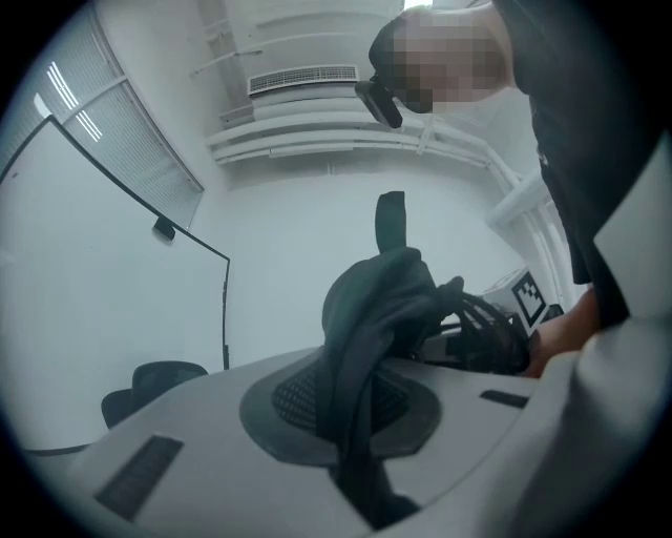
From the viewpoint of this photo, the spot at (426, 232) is 1.219 m away.
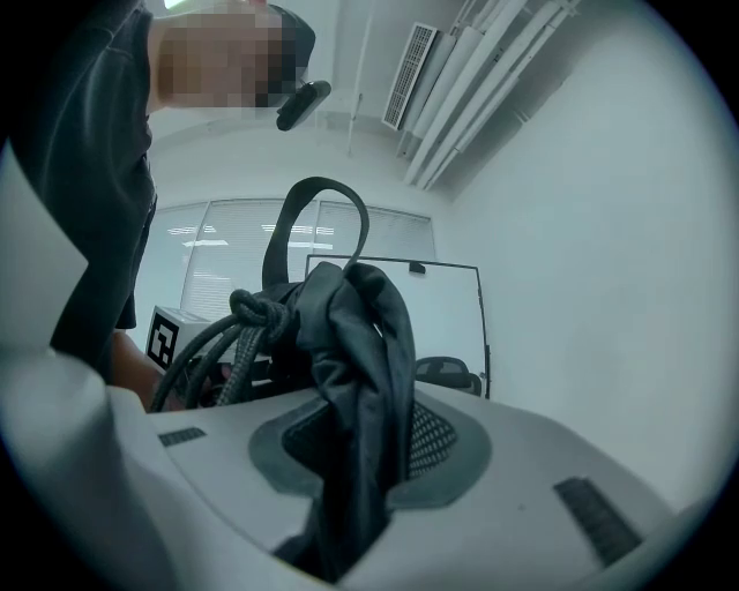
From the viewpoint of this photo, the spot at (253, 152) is 1.400 m away.
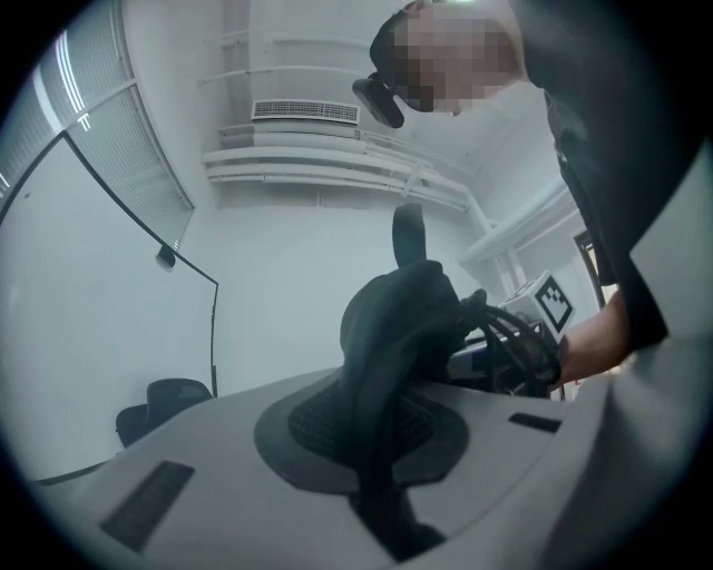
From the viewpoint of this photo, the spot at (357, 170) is 1.451 m away.
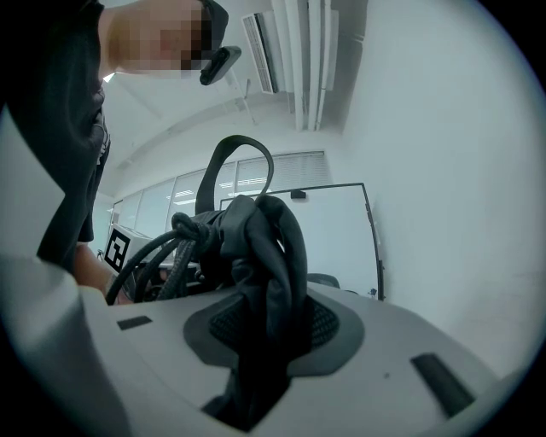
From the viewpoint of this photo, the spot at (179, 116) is 1.640 m away.
